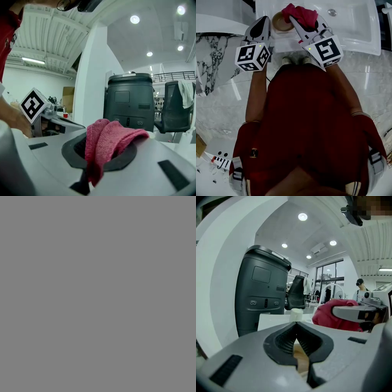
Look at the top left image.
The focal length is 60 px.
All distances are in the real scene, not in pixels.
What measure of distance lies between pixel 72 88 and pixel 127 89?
1272 mm

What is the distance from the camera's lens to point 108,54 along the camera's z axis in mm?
2376

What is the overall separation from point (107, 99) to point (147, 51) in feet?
18.79

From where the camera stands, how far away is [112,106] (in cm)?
62.7

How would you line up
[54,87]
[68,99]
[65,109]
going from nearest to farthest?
[65,109] → [68,99] → [54,87]

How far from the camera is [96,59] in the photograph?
1.895 feet

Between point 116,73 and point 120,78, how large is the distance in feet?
7.86

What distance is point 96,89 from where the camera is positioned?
1.872ft

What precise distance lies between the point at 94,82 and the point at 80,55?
7.752ft

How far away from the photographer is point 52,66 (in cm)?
265.6

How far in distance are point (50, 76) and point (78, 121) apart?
3763mm

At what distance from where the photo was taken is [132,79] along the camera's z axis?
1.734 ft

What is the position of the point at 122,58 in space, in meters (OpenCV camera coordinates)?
(2.103, -3.438, 4.302)

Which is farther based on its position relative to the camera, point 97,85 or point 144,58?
point 144,58

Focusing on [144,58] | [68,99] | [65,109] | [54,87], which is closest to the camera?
[65,109]

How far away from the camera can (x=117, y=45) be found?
3.15m

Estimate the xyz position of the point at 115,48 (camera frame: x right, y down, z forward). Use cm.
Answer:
(119.3, -359.7, 336.8)

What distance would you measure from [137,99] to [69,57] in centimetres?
282.7

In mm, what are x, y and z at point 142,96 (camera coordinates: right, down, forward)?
(433, -15, 488)

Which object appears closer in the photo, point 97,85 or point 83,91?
point 83,91

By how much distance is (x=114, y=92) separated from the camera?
2.087 ft

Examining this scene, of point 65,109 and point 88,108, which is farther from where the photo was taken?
point 65,109

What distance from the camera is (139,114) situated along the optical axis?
474mm
